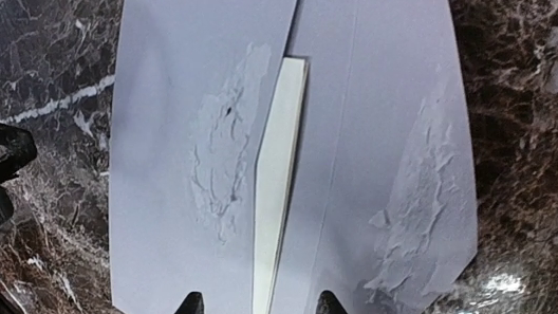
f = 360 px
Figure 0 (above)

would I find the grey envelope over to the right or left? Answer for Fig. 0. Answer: right
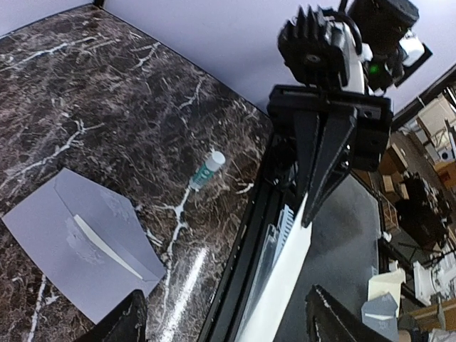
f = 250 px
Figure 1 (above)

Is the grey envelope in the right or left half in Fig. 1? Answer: left
